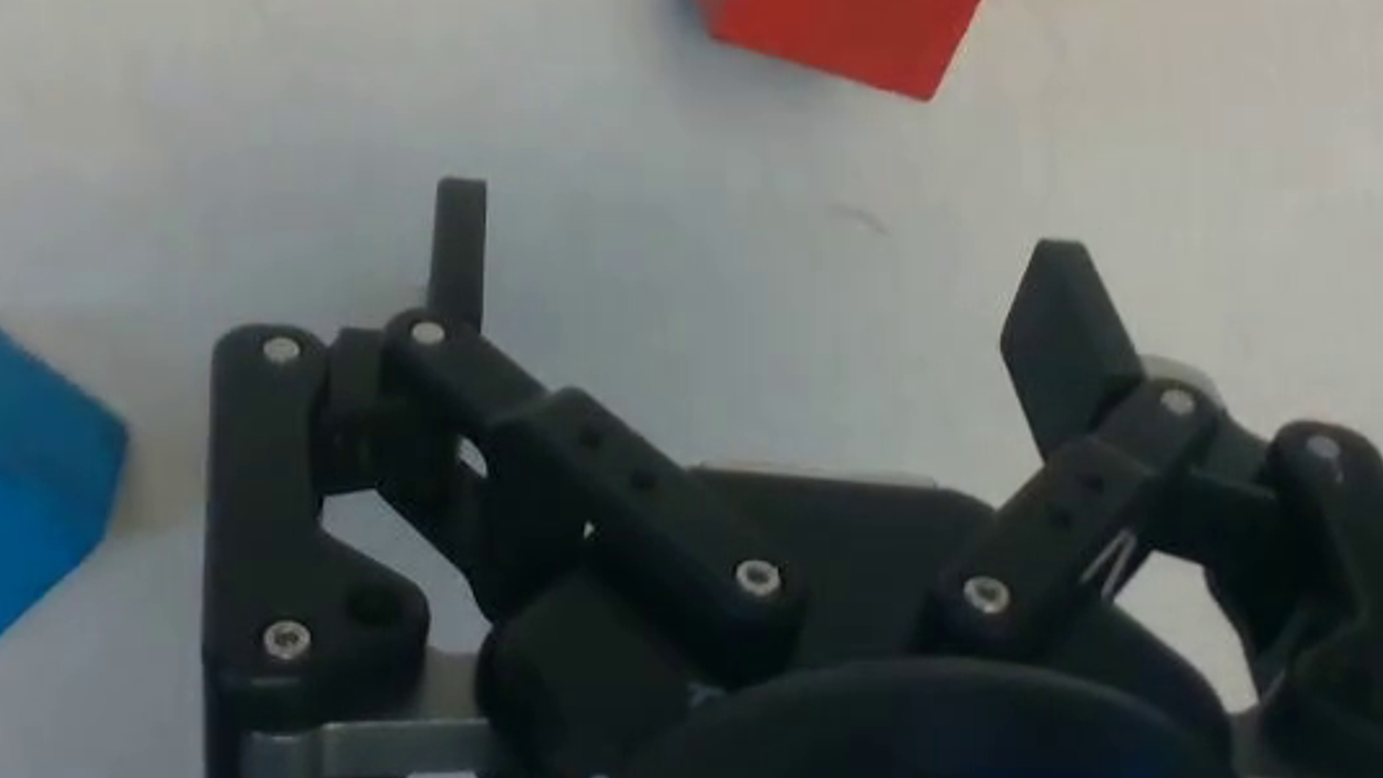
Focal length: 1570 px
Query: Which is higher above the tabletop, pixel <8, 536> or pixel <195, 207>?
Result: pixel <8, 536>
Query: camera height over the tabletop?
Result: 0.347 m
